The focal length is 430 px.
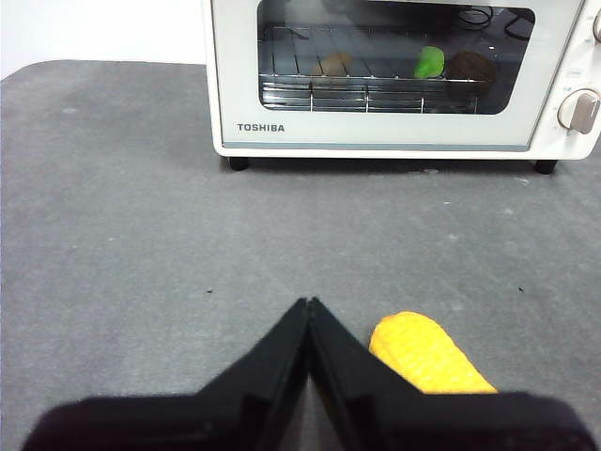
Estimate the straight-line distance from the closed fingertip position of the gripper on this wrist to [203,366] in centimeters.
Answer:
14.5

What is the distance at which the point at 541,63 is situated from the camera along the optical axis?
14.44 inches

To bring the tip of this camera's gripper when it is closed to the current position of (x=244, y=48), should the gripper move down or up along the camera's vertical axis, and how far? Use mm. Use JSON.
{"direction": "up", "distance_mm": 171}

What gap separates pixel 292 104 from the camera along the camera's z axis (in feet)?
1.234

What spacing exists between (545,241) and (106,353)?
338 mm

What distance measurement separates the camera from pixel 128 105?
547 mm

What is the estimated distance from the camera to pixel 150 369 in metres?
0.241

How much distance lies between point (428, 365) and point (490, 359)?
0.078m

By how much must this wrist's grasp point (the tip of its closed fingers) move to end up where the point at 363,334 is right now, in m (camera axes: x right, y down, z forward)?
(0.034, 0.039, 0.146)

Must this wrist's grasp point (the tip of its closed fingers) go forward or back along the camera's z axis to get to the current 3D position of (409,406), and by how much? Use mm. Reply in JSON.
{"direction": "back", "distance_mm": 69}

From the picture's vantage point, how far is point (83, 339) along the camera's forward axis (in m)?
0.255

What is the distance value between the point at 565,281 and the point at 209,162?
334 mm

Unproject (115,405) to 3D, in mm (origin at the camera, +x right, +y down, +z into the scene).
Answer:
(-25, 23, 56)

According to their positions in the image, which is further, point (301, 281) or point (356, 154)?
point (356, 154)

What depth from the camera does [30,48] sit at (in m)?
0.682

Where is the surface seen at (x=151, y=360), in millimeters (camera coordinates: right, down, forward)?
(-90, 77, 246)

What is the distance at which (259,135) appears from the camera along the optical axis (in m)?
0.390

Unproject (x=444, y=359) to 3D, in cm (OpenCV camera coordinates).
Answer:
(6.6, 6.4, 20.7)

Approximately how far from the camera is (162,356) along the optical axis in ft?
0.817

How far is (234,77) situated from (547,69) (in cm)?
26.9

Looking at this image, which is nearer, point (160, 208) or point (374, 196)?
point (160, 208)

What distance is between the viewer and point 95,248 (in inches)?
12.62

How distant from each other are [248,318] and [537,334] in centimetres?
18.7

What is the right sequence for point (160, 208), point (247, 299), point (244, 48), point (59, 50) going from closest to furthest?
point (247, 299) → point (244, 48) → point (160, 208) → point (59, 50)

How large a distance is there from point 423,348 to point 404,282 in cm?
10.0

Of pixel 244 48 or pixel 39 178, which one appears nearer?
pixel 244 48

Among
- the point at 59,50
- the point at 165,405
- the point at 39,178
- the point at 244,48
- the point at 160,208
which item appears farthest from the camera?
the point at 59,50
